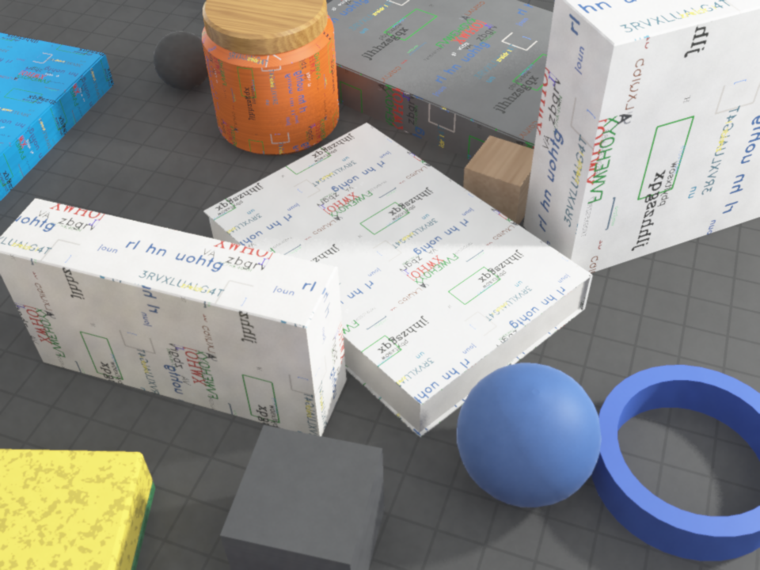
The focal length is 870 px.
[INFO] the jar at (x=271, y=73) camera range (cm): 55.1
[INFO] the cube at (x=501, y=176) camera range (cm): 52.8
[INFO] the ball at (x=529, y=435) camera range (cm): 37.4
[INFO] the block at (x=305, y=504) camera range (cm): 36.0
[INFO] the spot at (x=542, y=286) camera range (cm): 47.6
